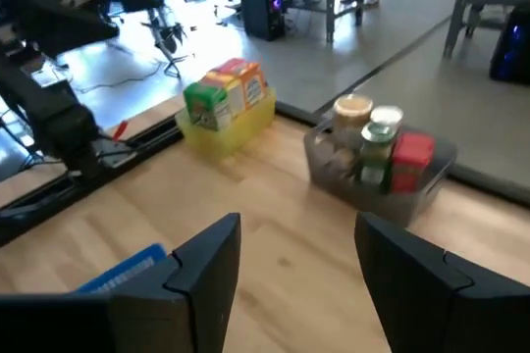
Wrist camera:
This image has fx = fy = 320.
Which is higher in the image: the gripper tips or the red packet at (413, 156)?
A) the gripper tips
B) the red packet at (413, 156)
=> B) the red packet at (413, 156)
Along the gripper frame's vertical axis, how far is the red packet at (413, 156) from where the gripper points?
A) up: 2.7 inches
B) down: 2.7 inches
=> B) down: 2.7 inches
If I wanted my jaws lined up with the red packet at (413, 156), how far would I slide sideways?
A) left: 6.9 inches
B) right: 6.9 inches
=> B) right: 6.9 inches
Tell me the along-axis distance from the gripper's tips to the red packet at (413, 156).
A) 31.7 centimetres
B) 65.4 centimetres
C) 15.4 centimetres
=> A) 31.7 centimetres
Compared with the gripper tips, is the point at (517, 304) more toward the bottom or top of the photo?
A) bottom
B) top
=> A) bottom
